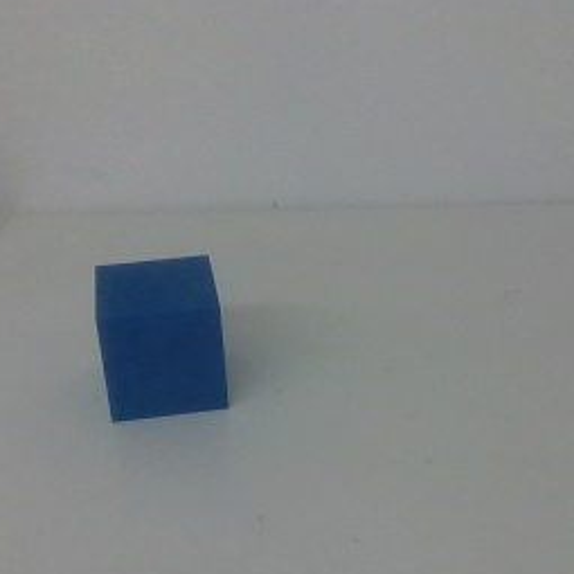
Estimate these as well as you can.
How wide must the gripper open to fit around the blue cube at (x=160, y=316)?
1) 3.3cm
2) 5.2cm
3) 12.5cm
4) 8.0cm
2) 5.2cm
